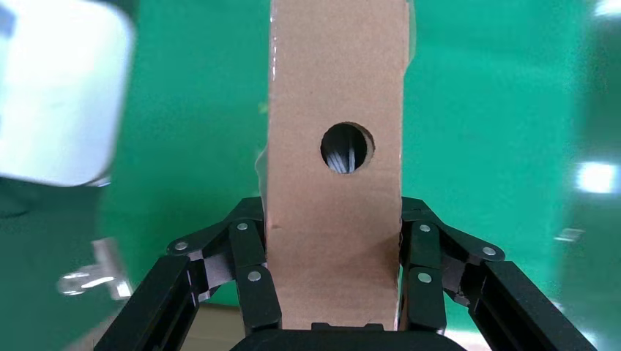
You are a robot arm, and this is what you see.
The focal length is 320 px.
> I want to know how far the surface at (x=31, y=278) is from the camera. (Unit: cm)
44.5 cm
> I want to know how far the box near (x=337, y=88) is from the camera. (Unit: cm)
11.4 cm
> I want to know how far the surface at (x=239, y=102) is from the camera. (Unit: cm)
41.5 cm
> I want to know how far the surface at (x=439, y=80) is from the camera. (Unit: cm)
41.2 cm
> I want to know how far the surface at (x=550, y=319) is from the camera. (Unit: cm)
7.9 cm
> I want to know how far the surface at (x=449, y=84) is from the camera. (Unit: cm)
41.2 cm
